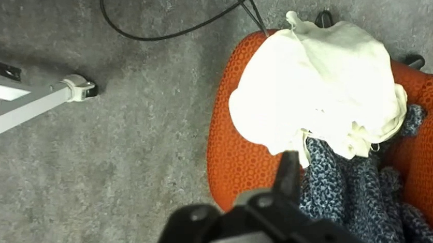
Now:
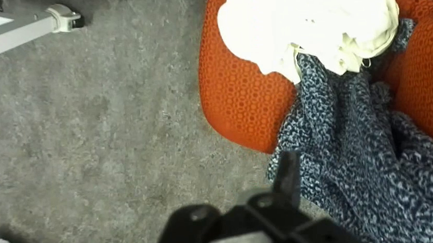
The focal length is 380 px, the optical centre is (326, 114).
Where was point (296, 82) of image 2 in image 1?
[305, 166]
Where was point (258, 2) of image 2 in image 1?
[269, 89]
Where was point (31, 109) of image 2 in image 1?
[37, 174]
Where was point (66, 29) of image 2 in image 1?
[80, 99]
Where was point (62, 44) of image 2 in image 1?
[74, 111]
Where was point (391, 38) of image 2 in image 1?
[399, 124]
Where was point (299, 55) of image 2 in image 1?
[308, 139]
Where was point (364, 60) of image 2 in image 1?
[373, 145]
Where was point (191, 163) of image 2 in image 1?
hidden
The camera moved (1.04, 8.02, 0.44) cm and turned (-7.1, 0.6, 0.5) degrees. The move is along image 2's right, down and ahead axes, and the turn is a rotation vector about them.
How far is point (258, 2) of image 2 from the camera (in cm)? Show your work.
In image 1: (269, 89)
Lens distortion: small
Without the rotation = (269, 89) rotated by (7.1, -0.6, -0.5) degrees = (264, 42)
Disparity in y = 42 - 2 = 40 px
Pixels from centre = 42 - 114 = -72 px
Depth = (focal length × move down - pixels from centre × move ahead) / disparity = (380 × 8.02 - (-72) × 0.44) / 40 = (3047.6 - (-31.68)) / 40 = 3079.28 / 40 = 77.0 cm
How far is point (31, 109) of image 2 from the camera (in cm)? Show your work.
In image 1: (37, 174)
Lens distortion: small
Without the rotation = (37, 174) rotated by (7.1, -0.6, -0.5) degrees = (35, 129)
Disparity in y = 129 - 109 = 20 px
Pixels from centre = 129 - 114 = 15 px
Depth = (focal length × move down - pixels from centre × move ahead) / disparity = (380 × 8.02 - 15 × 0.44) / 20 = (3047.6 - 6.6) / 20 = 3041 / 20 = 152.1 cm
